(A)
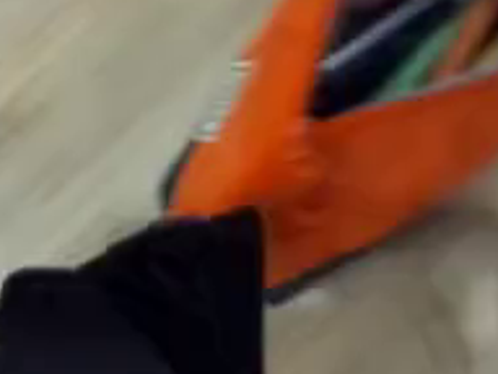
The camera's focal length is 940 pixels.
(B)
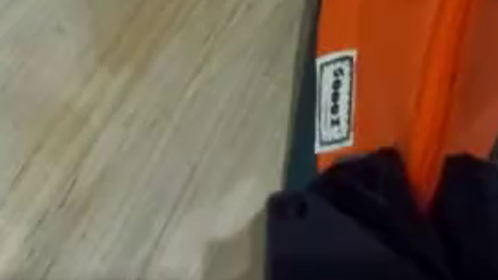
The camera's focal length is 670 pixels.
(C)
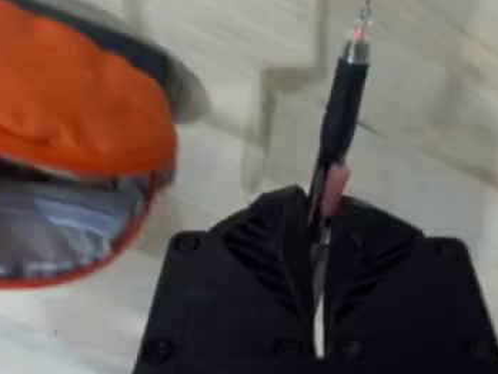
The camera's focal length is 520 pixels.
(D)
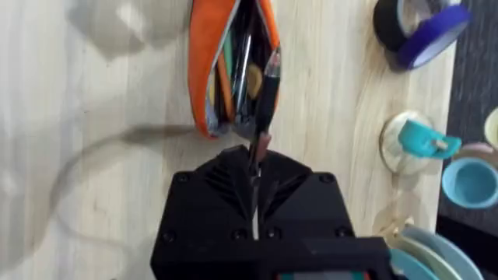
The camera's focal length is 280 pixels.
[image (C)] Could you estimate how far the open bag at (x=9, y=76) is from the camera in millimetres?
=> about 197 millimetres
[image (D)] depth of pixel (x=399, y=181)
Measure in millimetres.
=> about 458 millimetres
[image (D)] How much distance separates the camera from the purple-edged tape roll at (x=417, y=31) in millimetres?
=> about 368 millimetres
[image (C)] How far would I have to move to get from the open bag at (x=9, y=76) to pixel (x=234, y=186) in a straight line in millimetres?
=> about 130 millimetres
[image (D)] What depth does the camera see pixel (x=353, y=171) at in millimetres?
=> about 434 millimetres
